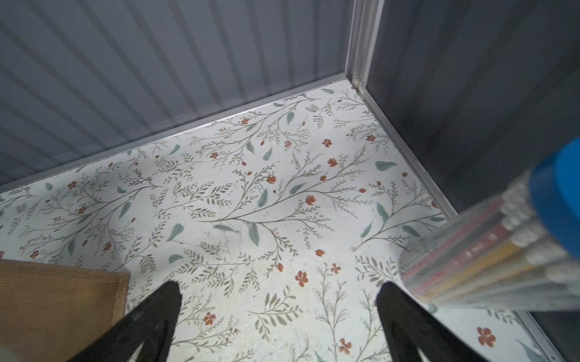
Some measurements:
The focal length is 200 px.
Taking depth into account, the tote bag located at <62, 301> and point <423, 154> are 52.1 centimetres apart.
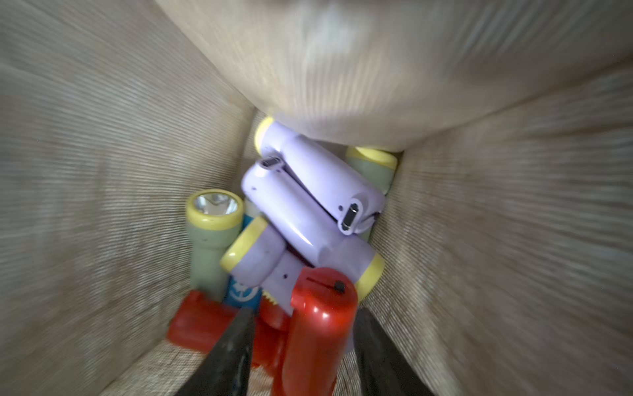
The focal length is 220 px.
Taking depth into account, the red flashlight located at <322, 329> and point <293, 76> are 11.5 centimetres apart.
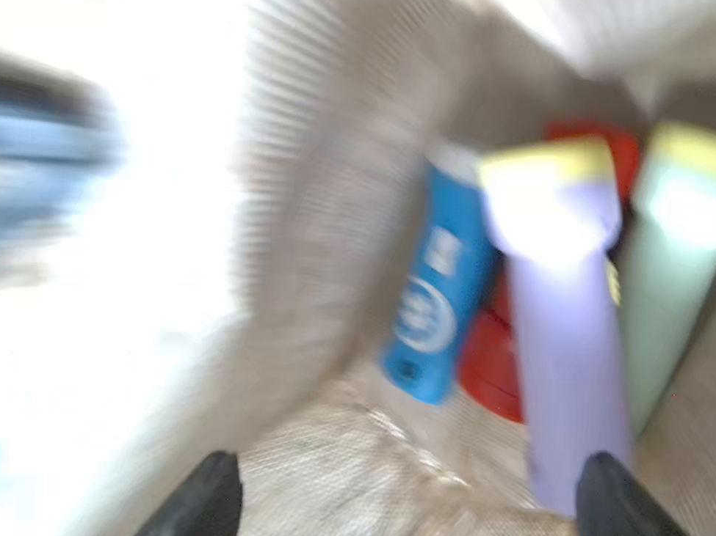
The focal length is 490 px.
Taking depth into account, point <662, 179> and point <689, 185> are 1.0 centimetres apart.
